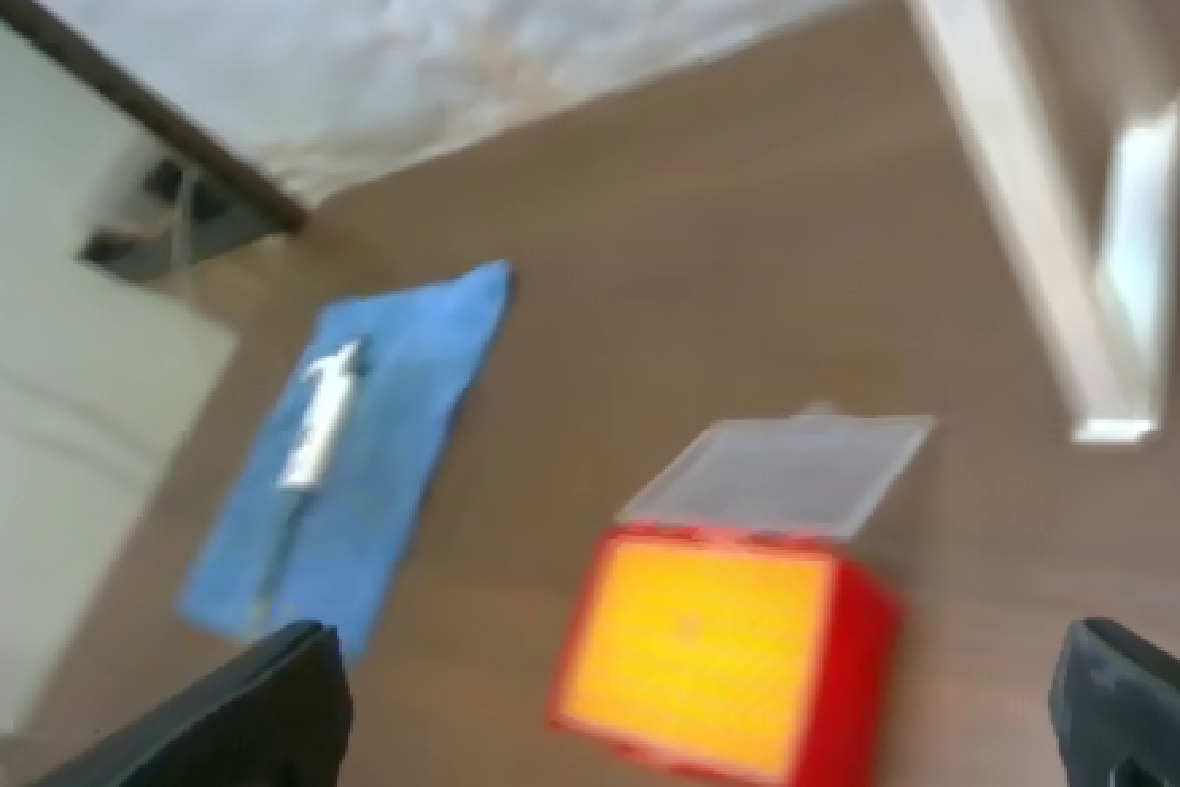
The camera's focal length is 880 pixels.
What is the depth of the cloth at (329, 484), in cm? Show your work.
Physical span ≈ 29.8 cm
Opposite edges: (270, 629), (409, 293)
Span in the image = √((409 - 270)² + (629 - 293)²) = 364 px
Depth = focal length × physical span / span in the image = 880 × 29.8 / 364 = 72.0 cm
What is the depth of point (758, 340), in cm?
49.7
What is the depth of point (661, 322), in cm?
55.8
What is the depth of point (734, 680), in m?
0.325
